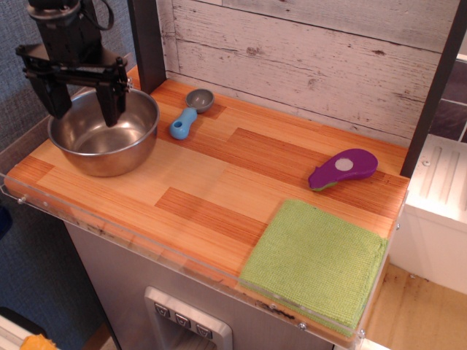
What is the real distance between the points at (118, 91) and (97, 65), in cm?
3.0
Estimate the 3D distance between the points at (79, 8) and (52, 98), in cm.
9.7
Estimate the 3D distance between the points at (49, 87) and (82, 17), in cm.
7.6
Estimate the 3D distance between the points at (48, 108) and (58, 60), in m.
0.059
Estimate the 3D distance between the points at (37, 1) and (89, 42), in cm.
5.5
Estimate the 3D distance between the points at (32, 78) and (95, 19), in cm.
7.6
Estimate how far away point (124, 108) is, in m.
0.423
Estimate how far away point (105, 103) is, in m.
0.391
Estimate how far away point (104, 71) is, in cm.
38.2
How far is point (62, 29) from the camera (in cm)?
34.8
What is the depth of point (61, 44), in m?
0.359
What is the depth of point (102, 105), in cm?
39.4
